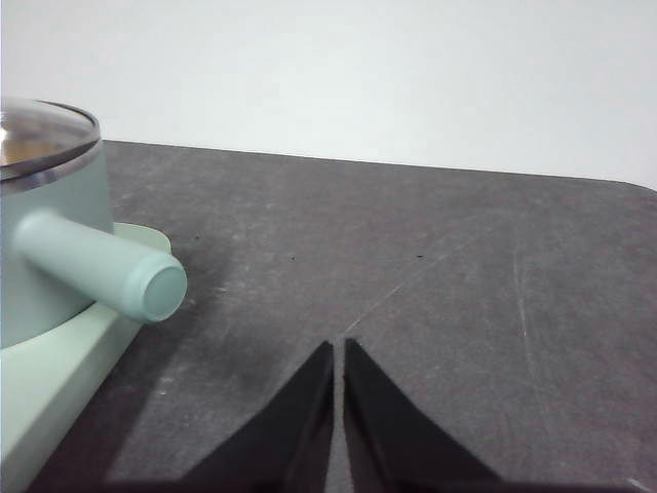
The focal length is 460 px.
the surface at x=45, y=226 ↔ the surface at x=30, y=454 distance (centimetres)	10.1
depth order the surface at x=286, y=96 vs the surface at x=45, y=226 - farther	surface at x=286, y=96
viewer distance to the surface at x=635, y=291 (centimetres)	43.6
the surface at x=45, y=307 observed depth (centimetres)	24.2
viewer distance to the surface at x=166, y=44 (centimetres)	65.6
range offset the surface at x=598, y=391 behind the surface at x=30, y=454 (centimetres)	11.7
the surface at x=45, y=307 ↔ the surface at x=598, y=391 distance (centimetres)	34.4
